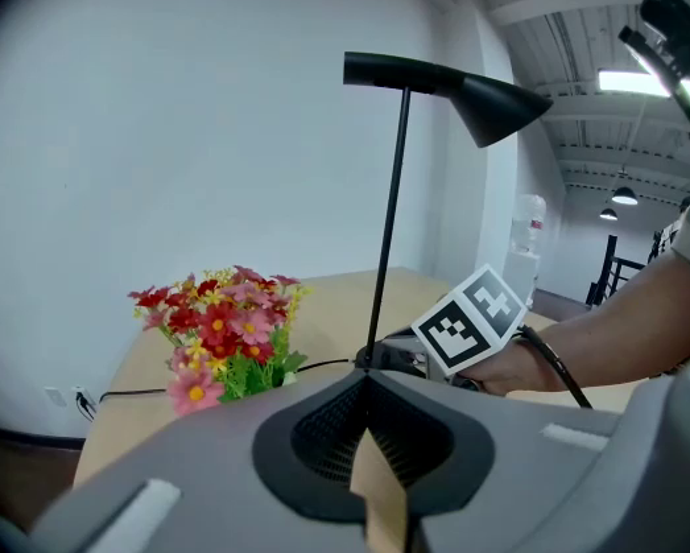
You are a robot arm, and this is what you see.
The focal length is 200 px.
**what depth is the lamp @ (393, 199) at
I need it in centimeters.**
23.2

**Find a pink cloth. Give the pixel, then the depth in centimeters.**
can't see any pink cloth

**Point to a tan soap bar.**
no tan soap bar in view

